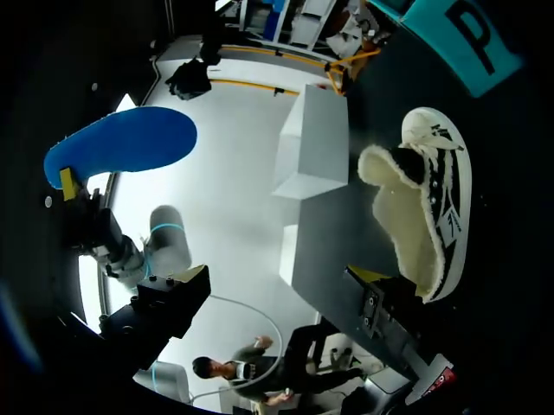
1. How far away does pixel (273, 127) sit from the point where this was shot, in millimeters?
1780 mm
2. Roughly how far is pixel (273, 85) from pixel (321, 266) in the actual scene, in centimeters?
216.3 cm
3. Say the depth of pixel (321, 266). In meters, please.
0.523 m
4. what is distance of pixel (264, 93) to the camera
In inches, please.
71.3 in
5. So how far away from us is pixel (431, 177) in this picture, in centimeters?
12.6 cm
